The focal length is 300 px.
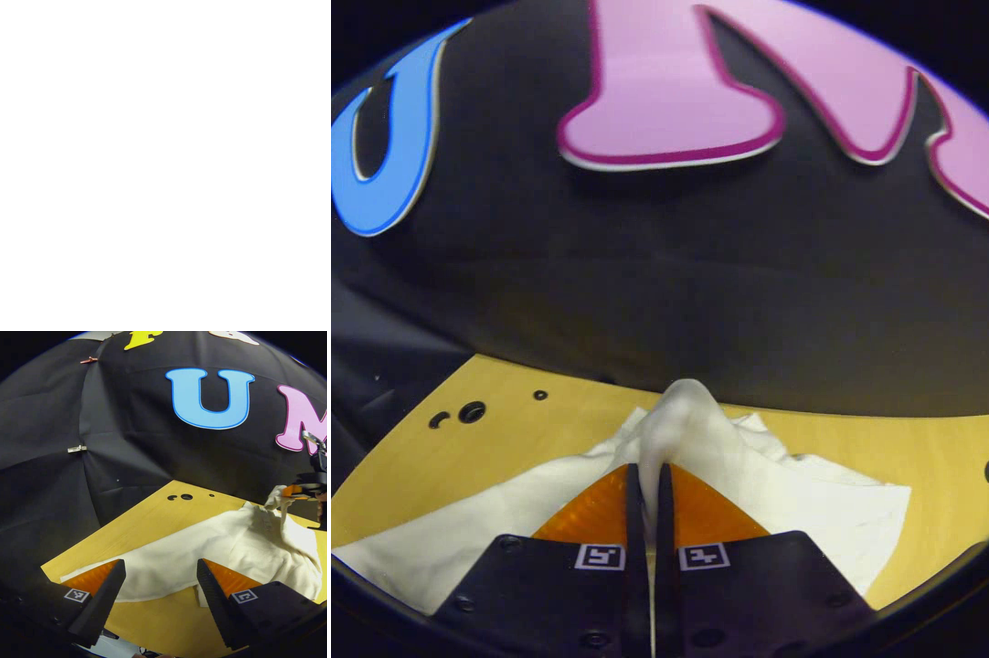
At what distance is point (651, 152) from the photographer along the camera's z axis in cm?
13.7

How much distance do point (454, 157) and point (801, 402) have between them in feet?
1.56

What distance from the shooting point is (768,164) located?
137 millimetres

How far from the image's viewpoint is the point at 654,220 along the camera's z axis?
0.19m

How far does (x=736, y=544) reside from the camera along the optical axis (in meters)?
0.06

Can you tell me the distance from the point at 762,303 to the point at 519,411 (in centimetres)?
37.8

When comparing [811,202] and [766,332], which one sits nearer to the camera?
[811,202]

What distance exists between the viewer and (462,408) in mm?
398

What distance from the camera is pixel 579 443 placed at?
349 mm

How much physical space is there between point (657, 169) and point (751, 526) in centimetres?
20.1

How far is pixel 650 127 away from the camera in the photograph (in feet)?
0.41

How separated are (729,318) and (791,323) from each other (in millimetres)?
56

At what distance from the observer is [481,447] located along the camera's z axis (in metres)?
0.33

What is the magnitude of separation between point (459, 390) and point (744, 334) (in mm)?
488

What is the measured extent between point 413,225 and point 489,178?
0.475ft

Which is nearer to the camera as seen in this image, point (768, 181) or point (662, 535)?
point (662, 535)

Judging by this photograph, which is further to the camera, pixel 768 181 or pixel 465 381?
pixel 465 381

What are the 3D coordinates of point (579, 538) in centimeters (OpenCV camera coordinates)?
(-2.3, 7.3, 6.6)

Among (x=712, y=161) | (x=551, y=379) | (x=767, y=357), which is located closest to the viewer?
(x=712, y=161)

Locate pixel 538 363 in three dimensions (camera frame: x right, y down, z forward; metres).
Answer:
(-0.188, 0.060, 0.426)

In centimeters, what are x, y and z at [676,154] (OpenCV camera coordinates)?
(1.1, -10.7, 13.5)

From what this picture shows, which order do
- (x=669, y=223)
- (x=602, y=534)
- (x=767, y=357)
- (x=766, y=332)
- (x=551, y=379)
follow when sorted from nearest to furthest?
(x=602, y=534) → (x=669, y=223) → (x=766, y=332) → (x=767, y=357) → (x=551, y=379)

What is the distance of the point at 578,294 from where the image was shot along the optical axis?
0.868 feet
